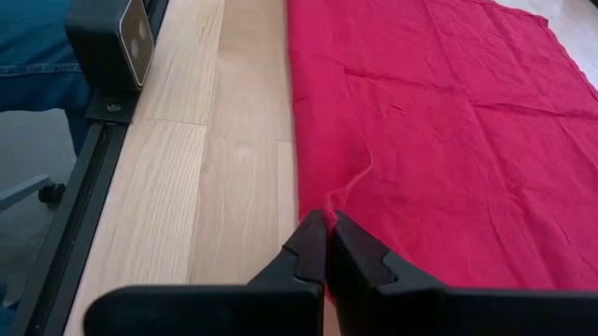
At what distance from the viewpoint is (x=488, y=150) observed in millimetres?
241

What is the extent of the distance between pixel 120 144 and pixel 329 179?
4.84 inches

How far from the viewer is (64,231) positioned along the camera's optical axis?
142mm

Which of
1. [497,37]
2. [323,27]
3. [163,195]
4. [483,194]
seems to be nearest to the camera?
[163,195]

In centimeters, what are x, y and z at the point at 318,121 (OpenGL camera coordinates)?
(1.3, 3.3, -20.9)

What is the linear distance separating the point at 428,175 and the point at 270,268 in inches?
6.87

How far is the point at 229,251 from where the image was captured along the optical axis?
0.159m

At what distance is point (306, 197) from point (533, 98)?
0.898ft

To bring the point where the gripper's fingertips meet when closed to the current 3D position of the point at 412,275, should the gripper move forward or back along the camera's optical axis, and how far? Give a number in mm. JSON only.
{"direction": "back", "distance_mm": 47}

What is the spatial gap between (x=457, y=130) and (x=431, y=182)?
0.068 m

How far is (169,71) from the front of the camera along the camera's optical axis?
0.209 meters

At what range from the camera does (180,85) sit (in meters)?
0.206

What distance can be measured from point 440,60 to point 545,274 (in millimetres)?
204

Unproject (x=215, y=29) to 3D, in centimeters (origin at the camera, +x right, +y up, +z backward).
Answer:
(-6.8, 11.3, -24.4)

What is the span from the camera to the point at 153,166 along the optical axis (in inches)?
6.73

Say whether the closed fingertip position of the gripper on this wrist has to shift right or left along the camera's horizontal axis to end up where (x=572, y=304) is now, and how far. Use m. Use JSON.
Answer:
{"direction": "right", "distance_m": 0.022}

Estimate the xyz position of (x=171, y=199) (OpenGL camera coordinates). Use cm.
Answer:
(-6.9, -1.6, -16.4)

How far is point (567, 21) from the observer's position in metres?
0.461

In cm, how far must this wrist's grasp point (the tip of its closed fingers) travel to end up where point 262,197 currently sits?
7.7

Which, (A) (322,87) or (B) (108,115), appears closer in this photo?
(B) (108,115)

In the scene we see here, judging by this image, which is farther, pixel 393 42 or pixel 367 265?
pixel 393 42

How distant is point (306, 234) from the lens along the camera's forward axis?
8.4 centimetres

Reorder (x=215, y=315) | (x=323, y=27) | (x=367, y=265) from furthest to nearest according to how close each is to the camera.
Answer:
(x=323, y=27) → (x=367, y=265) → (x=215, y=315)

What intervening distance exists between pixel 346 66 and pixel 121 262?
0.690ft

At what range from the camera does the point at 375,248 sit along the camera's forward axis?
0.249 feet

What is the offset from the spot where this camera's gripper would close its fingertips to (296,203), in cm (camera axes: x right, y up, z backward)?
(-1.2, -0.2, -7.4)

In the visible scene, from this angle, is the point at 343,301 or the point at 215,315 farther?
the point at 343,301
